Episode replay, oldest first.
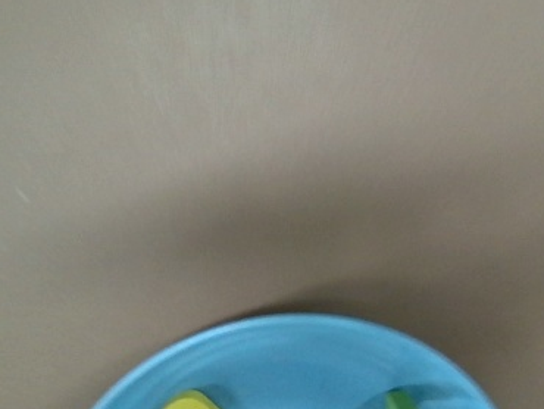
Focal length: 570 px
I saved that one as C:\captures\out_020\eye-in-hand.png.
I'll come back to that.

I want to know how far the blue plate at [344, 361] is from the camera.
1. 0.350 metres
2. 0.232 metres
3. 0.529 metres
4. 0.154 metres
2
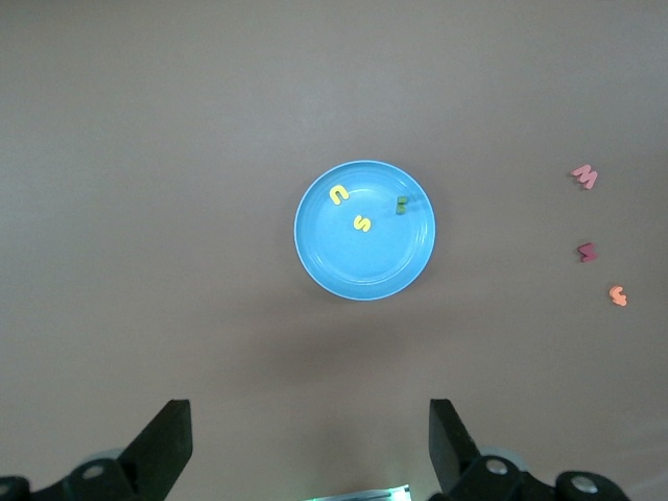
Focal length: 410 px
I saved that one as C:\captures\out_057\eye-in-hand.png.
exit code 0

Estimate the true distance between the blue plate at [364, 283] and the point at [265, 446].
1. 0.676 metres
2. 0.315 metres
2
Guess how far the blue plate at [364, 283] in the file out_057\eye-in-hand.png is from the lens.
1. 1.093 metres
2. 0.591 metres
2
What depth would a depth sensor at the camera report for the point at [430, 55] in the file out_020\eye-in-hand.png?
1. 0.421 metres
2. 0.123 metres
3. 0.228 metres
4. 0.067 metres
3
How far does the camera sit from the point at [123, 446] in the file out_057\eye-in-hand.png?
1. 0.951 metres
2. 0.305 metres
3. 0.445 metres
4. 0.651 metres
4
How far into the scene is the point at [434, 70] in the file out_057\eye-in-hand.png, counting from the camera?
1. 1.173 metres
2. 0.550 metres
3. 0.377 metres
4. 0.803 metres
2
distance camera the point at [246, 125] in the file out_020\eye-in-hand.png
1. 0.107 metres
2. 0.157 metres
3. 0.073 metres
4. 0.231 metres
4
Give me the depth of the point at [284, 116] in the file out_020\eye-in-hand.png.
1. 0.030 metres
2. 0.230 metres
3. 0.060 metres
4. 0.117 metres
2
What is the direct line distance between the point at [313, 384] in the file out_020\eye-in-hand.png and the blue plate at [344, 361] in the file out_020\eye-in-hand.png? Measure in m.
0.017 metres
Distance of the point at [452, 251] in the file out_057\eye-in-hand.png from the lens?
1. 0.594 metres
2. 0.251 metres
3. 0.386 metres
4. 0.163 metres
1
